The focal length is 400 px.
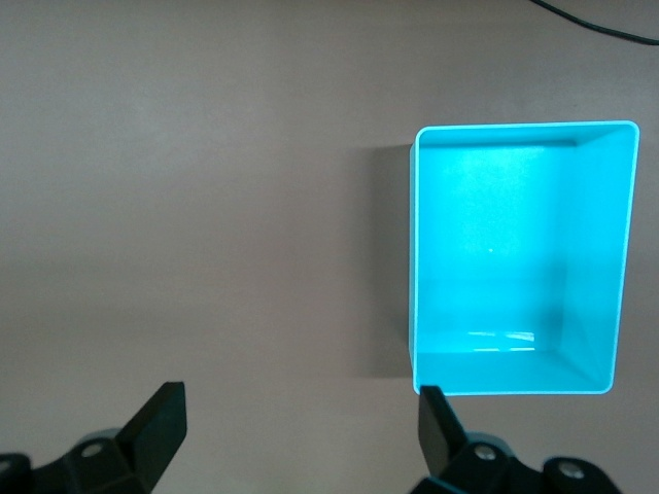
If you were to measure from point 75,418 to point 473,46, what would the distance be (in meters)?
0.800

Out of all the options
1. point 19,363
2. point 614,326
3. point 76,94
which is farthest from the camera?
point 19,363

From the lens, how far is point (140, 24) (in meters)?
0.519

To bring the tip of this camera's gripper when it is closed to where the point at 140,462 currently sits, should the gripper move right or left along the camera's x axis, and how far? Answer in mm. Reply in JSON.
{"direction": "left", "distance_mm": 45}

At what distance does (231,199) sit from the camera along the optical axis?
21.87 inches

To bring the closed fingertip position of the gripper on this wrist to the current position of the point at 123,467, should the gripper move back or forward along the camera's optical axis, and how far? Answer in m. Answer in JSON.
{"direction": "back", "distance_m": 0.062}

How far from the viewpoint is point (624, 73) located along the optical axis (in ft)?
1.671

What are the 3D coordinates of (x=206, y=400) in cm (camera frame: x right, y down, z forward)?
(-19.4, 23.5, 61.1)

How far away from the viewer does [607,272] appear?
1.562 feet

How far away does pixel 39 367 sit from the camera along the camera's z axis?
61.1cm

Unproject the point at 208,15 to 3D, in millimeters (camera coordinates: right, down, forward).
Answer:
(-161, -304, 515)

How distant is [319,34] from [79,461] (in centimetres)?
53.3

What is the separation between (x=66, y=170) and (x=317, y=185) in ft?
1.166

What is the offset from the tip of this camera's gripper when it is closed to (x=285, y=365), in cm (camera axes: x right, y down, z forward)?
(-5.8, 11.6, 43.2)

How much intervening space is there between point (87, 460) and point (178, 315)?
20.34 inches

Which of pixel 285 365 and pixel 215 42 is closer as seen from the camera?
pixel 215 42

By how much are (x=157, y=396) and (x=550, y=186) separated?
1.812 ft

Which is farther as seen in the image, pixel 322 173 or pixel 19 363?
pixel 19 363

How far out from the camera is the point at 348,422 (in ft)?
1.997

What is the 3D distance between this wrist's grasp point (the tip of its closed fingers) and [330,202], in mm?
407

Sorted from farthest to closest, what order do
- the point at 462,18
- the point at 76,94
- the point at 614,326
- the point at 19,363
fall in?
the point at 19,363 → the point at 76,94 → the point at 462,18 → the point at 614,326

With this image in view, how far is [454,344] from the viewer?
1.905 ft

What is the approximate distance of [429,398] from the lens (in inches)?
5.28

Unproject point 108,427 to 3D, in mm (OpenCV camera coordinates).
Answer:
(-354, 284, 625)

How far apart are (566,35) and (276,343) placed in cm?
56.9

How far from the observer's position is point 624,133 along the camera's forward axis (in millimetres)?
439

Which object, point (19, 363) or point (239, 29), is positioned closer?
point (239, 29)
